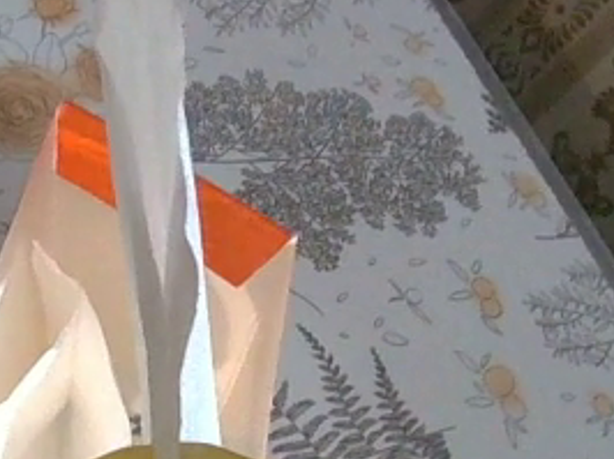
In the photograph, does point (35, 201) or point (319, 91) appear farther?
point (319, 91)

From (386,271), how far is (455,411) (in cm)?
5.5

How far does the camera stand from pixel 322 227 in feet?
1.136

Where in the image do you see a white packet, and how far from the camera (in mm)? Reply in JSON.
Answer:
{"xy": [15, 379], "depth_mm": 156}

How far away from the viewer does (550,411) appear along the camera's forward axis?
34.8 centimetres

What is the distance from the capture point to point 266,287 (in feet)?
0.552

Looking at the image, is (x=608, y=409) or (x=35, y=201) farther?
(x=608, y=409)

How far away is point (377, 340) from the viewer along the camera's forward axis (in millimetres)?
332

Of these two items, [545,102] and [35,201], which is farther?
[545,102]

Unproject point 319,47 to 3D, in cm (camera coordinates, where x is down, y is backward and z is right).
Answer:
(-8.0, -39.4, 0.5)

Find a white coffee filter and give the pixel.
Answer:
(153, 169)

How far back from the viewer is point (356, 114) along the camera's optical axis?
15.07 inches

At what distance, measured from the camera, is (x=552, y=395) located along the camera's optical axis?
1.155 ft

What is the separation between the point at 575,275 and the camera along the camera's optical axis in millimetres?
386

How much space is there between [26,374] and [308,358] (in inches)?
6.61

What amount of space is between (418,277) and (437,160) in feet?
0.198

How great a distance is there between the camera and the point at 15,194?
0.977ft

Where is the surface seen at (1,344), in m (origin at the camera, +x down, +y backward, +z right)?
(0.020, -0.155, -0.054)

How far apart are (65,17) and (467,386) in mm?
205
